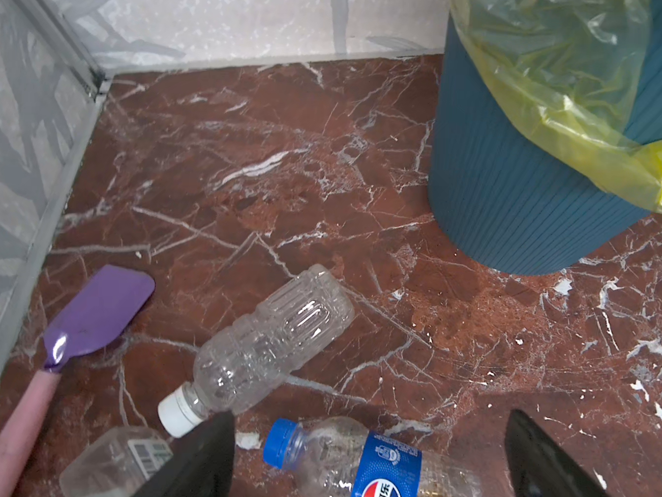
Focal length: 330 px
What's the spacing between the jaw tips and the purple scoop seen at (90, 323)?
32.2 centimeters
